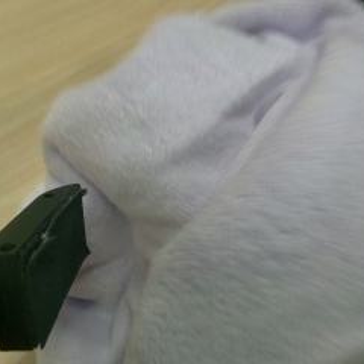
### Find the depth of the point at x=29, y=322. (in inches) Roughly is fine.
Close to 3 inches.

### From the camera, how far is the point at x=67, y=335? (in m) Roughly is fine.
It's 0.12 meters away.

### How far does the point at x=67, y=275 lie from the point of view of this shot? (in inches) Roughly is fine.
The camera is 3 inches from the point at x=67, y=275.

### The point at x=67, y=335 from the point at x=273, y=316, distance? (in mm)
Close to 85 millimeters.

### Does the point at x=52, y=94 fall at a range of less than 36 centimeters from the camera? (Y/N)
Y

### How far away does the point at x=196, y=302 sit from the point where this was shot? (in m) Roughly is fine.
Approximately 0.07 meters.

